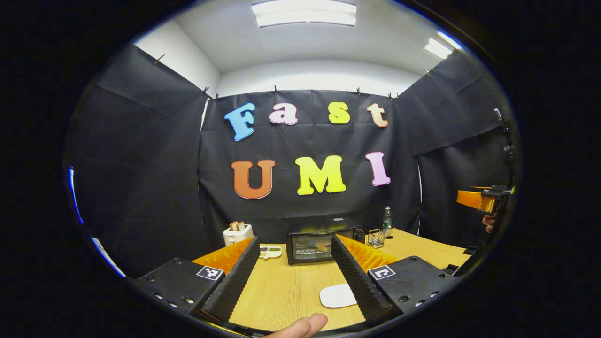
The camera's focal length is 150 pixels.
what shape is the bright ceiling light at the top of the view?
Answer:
It's a long rectangle, slightly bowed by the lens.
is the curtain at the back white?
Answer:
No, the curtain at the back is black.
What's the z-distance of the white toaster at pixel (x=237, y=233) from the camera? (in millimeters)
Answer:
588 millimetres or so.
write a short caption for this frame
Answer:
Fisheye view of a gripper over a wooden desk, with colorful letters on a black curtain behind it.
